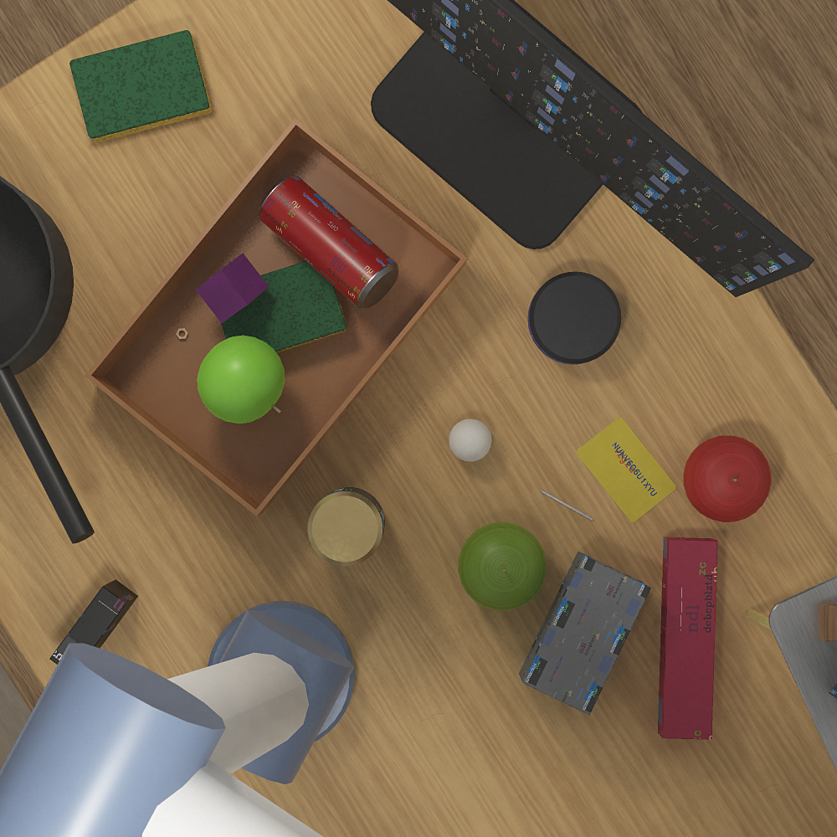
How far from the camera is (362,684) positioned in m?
1.862

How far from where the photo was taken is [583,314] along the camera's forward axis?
1829 mm

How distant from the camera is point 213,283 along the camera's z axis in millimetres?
1775

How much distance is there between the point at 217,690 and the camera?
1360mm

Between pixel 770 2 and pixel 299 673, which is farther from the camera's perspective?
pixel 770 2

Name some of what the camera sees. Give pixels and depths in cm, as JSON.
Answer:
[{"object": "sponge", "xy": [141, 86], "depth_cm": 183.2}]

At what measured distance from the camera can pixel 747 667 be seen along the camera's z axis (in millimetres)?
1862

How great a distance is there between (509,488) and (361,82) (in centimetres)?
40.5

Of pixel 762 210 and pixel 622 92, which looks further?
pixel 762 210

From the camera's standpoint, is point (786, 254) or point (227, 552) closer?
point (786, 254)

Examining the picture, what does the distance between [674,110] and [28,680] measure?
42.22 inches

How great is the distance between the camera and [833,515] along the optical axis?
1.863m

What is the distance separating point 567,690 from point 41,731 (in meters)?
0.757

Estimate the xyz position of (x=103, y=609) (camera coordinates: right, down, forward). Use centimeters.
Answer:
(-28.3, 17.2, 178.6)

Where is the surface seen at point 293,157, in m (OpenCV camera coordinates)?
(-0.117, -0.244, 1.861)

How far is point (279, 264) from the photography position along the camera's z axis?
1.861 meters

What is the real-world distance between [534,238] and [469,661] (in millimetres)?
400

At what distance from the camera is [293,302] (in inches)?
71.76
